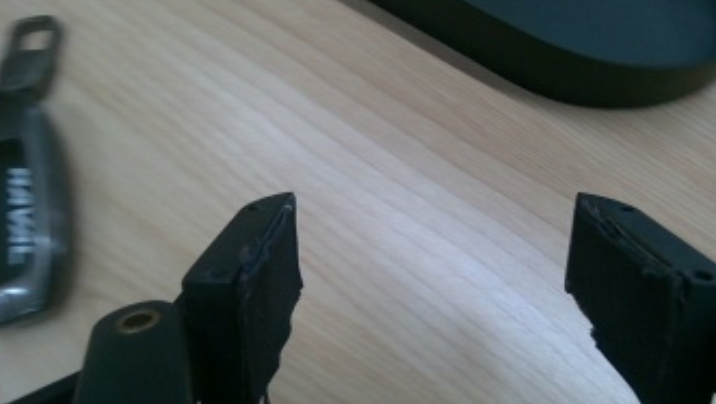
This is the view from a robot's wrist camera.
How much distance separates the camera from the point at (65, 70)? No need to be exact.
0.21 m
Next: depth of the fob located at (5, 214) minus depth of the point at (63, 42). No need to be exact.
-0.05 m
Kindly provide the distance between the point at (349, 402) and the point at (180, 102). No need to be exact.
0.14 m
